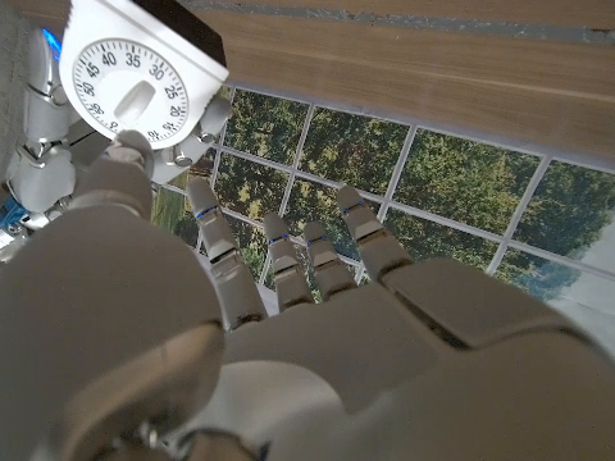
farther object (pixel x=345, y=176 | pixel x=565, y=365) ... pixel x=345, y=176
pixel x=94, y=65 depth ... 14.3 centimetres
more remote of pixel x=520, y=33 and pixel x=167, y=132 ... pixel x=520, y=33
